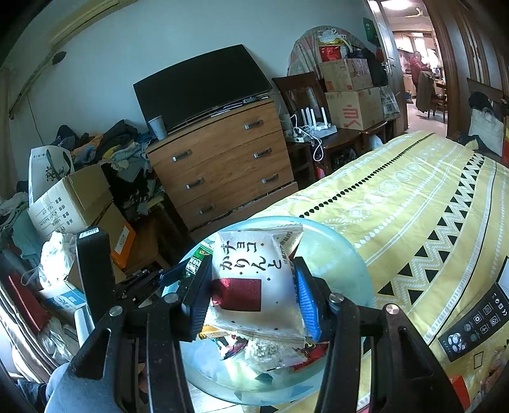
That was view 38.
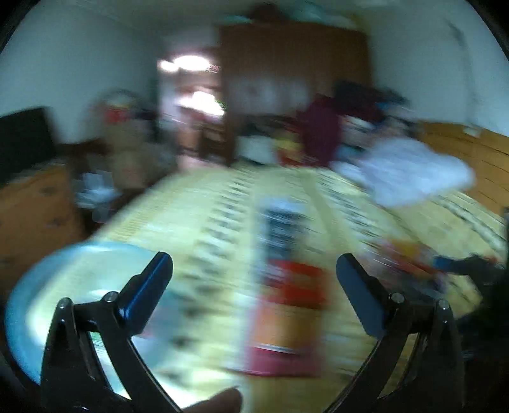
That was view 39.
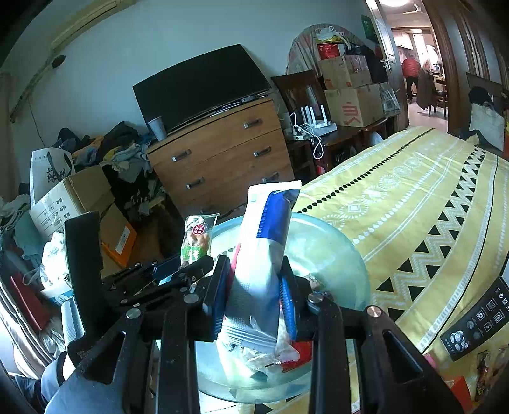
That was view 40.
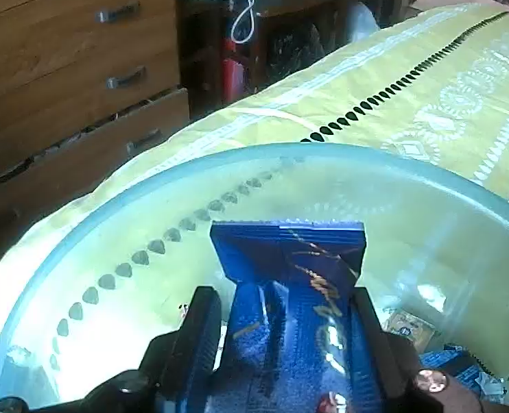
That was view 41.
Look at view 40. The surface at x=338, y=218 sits 48 centimeters from the camera.
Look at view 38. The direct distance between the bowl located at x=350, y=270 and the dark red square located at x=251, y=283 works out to 24 centimeters.
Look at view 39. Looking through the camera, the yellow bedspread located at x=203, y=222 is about 72 centimeters away.
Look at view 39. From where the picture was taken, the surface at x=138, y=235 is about 60 centimeters away.
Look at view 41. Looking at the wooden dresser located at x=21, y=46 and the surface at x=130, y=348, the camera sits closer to the surface at x=130, y=348.
